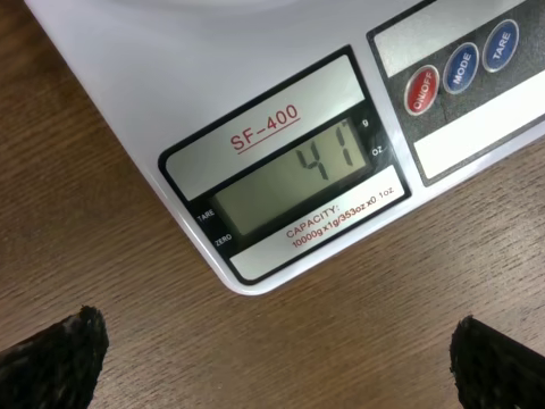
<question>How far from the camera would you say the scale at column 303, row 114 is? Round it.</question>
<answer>I'd say 11cm.</answer>
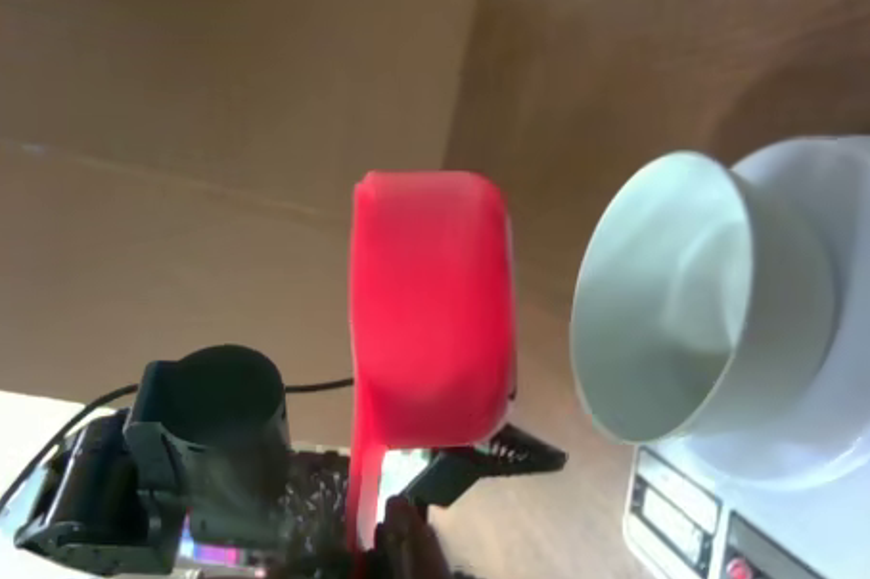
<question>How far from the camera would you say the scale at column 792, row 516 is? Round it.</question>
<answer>I'd say 24cm.</answer>
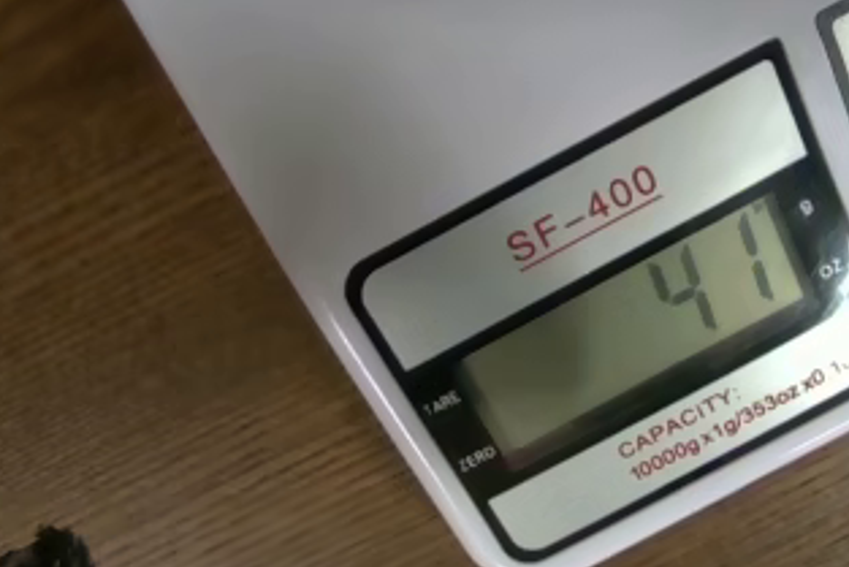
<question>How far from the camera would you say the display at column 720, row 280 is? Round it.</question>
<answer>I'd say 13cm.</answer>
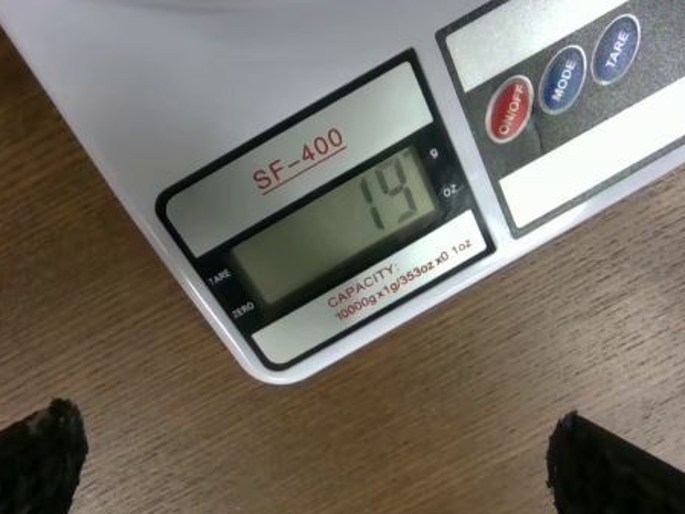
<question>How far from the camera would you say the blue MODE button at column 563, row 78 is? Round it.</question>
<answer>I'd say 12cm.</answer>
